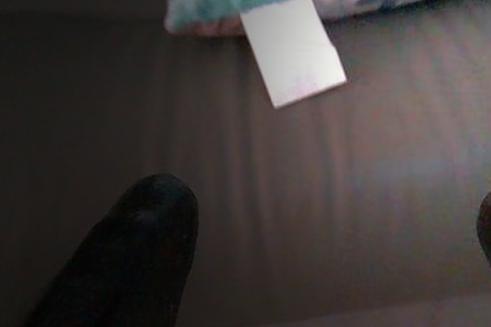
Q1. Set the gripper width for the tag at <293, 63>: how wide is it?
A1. Somewhere near 1.8 inches.

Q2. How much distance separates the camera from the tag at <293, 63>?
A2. The camera is 11.0 inches from the tag at <293, 63>.

